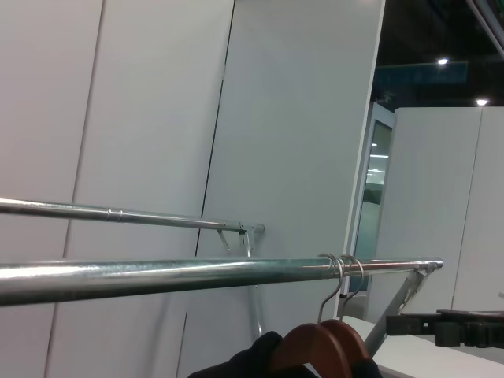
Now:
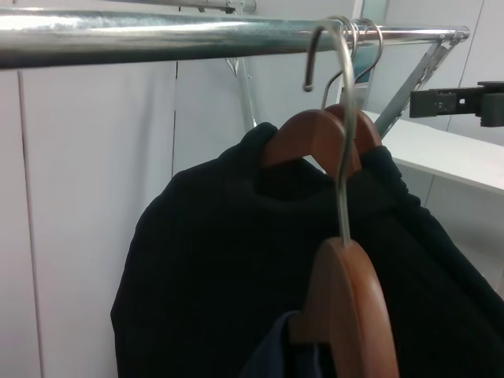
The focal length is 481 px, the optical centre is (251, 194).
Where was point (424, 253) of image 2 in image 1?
out of view
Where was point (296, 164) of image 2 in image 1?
[298, 370]
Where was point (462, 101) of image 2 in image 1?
[426, 324]
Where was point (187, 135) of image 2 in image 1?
[196, 337]
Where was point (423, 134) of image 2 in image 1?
[423, 347]
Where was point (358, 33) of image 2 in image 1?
[344, 266]
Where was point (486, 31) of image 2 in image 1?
[471, 253]
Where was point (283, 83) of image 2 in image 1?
[286, 294]
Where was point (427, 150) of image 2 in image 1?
[427, 364]
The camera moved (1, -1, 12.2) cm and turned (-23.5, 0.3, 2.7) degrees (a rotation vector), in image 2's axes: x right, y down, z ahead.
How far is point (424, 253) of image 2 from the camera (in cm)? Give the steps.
Match in image 1: out of view, so can't triangulate
Estimated depth: about 41.5 cm
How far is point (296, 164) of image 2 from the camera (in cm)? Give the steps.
Match in image 1: (298, 370)
Lens distortion: small
With the camera's turn undone = (298, 370) rotated by (23.5, -0.3, -2.7) degrees = (296, 163)
Shift in y = 163 - 164 = -1 px, too small to triangulate
Estimated depth: about 49.4 cm
